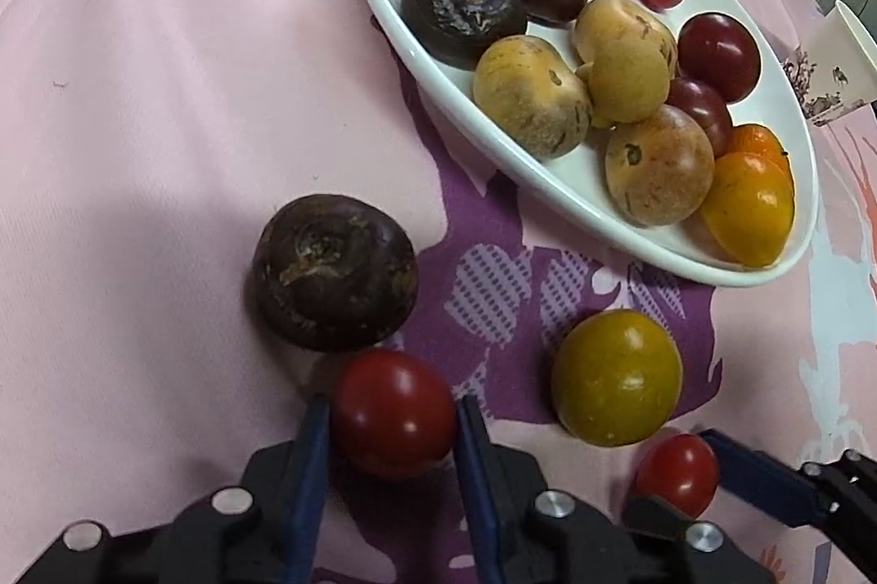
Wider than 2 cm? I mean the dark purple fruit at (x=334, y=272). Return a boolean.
true

